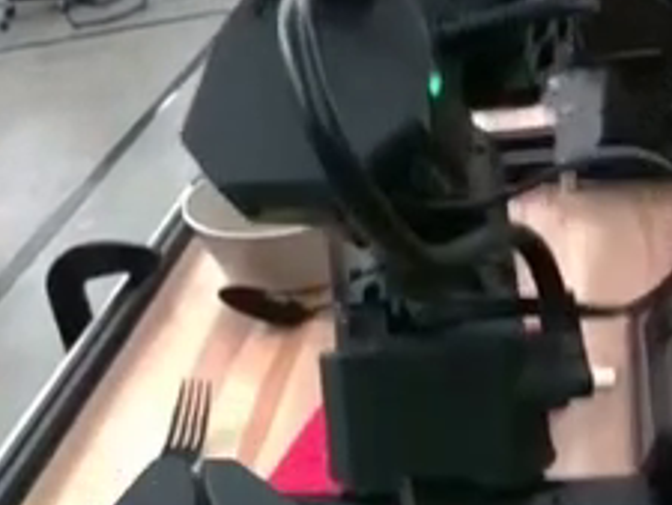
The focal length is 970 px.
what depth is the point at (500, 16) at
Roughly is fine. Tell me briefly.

Close to 30 centimeters.

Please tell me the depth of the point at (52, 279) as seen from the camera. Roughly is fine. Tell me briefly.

Roughly 78 centimeters from the viewpoint.

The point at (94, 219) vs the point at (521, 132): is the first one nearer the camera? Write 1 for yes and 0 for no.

0

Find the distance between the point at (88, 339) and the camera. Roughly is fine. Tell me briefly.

Approximately 71 centimeters.

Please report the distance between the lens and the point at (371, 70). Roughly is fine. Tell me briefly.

Somewhere near 25 centimeters.

